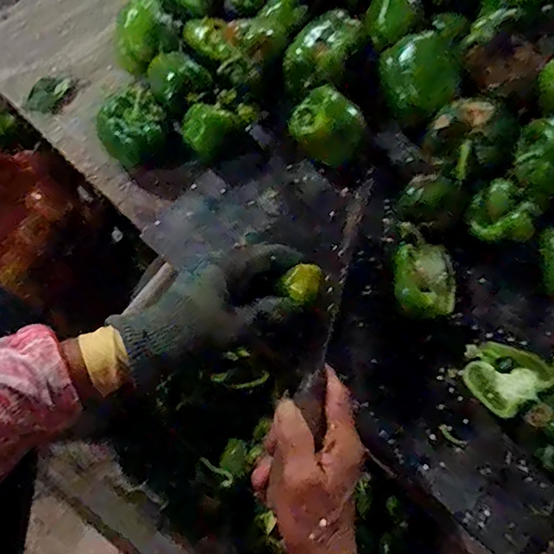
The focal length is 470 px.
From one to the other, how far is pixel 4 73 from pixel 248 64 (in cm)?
30.4

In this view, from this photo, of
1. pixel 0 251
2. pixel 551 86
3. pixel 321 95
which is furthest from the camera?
pixel 0 251

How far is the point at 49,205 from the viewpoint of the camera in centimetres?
66.7

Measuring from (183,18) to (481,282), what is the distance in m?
0.43

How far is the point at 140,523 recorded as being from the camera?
1.755 ft

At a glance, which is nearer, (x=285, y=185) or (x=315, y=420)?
(x=315, y=420)

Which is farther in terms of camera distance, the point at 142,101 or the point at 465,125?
the point at 142,101

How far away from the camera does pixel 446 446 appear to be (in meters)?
0.42

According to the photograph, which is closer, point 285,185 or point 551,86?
point 551,86

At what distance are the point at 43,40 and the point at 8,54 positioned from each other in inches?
1.83

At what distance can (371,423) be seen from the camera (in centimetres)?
42.1

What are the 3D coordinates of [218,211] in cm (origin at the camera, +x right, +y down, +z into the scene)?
(-6.0, -6.7, 48.6)

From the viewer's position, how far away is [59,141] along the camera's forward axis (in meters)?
0.54

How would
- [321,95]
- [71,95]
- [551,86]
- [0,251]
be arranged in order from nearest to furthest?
[551,86] < [321,95] < [71,95] < [0,251]

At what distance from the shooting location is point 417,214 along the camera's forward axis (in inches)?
17.59

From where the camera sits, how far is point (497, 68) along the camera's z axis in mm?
433

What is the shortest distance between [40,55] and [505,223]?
0.56 metres

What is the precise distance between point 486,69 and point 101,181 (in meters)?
0.41

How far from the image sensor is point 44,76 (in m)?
0.56

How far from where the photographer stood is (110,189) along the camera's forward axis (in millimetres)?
521

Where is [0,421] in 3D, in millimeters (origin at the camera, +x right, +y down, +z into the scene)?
(-187, 98, 318)

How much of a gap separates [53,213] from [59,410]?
1.336 ft

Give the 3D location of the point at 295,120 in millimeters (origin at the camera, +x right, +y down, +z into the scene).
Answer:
(19, -158, 479)
